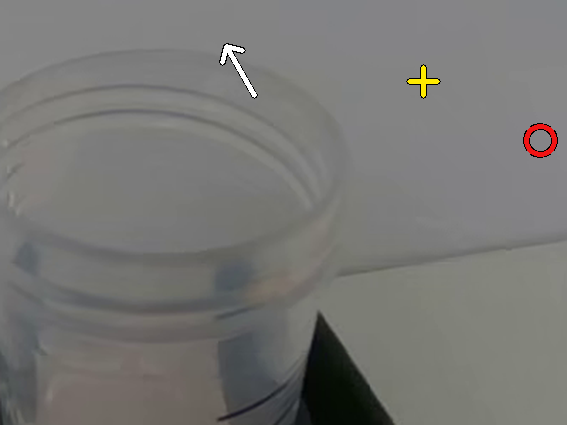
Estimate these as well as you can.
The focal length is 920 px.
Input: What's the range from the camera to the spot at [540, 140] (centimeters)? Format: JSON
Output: {"answer_cm": 30.8}
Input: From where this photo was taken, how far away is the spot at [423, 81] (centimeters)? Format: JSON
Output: {"answer_cm": 28.2}
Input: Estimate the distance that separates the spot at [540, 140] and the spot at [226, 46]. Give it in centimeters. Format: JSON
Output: {"answer_cm": 10.8}
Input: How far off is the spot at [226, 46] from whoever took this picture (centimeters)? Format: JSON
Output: {"answer_cm": 25.5}
